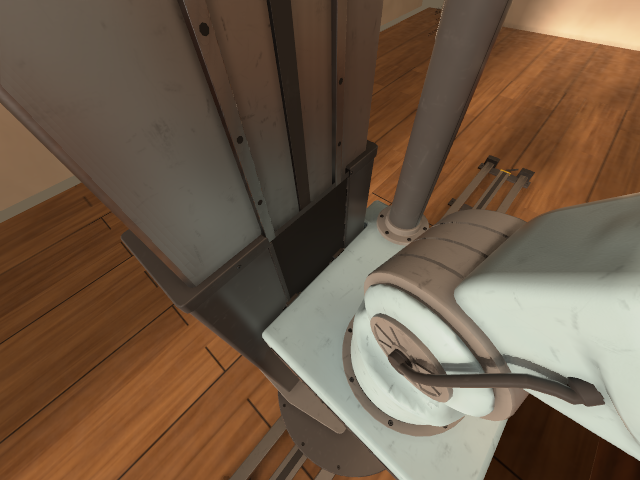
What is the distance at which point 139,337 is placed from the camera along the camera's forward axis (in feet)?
3.722

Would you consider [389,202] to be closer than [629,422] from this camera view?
No

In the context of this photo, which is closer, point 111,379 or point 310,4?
point 310,4

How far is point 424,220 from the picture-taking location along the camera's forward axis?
0.459 meters

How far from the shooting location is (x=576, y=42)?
110.08 inches

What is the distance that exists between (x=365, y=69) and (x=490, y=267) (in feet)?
0.705

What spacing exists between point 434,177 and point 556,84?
3013mm

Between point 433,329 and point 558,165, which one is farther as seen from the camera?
point 558,165

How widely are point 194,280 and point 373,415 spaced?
251mm

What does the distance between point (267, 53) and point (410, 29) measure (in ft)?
13.514

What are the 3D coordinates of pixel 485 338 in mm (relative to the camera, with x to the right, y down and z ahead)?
(83, 49, 130)

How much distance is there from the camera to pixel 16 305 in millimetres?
1247

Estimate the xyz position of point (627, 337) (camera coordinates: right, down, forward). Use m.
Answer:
(0.093, 0.030, 0.079)

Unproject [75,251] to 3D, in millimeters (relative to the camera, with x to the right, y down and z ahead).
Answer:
(-1336, 63, 1423)

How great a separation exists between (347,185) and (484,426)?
318mm

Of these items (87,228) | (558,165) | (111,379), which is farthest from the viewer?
(558,165)

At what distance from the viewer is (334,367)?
0.334 m

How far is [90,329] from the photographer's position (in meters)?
1.164

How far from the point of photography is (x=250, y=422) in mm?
939

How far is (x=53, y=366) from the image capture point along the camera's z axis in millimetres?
1078

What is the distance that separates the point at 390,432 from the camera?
292 mm

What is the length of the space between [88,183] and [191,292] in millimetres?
120

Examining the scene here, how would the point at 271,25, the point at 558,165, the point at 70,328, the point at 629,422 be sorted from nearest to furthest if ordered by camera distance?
1. the point at 629,422
2. the point at 271,25
3. the point at 70,328
4. the point at 558,165
